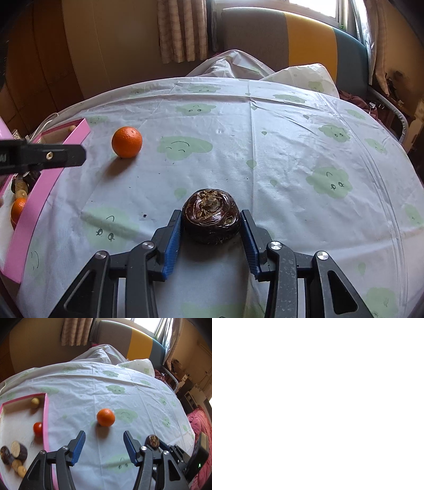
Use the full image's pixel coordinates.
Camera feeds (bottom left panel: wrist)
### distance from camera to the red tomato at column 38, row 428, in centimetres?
Roughly 11.3 centimetres.

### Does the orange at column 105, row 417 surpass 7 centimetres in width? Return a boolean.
false

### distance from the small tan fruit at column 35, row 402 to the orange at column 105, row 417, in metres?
Around 0.170 metres, point to point.

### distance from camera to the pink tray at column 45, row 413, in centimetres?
13.9 centimetres from the camera.

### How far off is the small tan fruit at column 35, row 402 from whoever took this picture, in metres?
I'd estimate 0.141 metres.

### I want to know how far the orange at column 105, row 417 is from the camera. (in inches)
Looks like 6.2 inches.

